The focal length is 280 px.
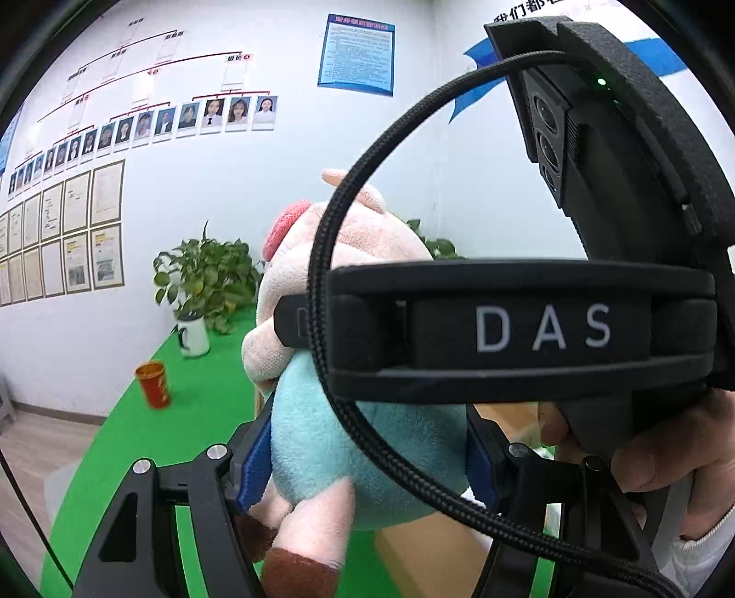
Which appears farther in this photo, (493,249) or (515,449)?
(493,249)

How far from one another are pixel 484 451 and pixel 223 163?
1486mm

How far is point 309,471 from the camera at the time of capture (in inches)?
3.40

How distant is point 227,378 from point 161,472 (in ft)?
1.848

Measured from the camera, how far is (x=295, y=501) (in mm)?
83

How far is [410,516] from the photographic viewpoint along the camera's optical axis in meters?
0.095

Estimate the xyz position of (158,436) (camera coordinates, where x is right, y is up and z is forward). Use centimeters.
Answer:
(-35.4, -20.0, 35.2)

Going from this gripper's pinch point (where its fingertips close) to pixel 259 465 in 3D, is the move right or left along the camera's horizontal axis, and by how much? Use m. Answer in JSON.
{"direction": "left", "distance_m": 0.036}

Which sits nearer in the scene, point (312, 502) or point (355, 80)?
point (312, 502)

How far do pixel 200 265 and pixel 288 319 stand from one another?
1124 mm

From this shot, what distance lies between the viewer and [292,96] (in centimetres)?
107.5

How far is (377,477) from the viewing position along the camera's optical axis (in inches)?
3.53

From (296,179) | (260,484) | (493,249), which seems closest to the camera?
(260,484)

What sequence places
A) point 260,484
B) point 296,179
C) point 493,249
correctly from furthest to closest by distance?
1. point 296,179
2. point 493,249
3. point 260,484

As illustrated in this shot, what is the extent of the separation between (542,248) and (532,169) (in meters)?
0.276

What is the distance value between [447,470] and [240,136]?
1.514 meters

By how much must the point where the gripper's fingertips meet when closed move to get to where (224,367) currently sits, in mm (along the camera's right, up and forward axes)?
(-347, -84, 492)

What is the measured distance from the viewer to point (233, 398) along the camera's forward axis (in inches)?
19.85

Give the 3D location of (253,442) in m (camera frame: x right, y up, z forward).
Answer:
(-0.039, -0.043, 0.085)

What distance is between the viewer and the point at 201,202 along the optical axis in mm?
1119

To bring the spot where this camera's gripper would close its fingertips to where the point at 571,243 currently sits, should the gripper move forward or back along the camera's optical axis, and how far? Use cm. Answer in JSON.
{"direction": "forward", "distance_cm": 50.7}

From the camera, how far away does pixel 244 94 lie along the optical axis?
100.2cm

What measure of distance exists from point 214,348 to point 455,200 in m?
1.159

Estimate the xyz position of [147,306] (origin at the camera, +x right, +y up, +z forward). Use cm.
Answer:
(-115.9, 6.2, 116.6)

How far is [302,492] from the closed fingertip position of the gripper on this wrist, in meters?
0.058

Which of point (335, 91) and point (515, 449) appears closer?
point (515, 449)

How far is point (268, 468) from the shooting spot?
0.288 ft
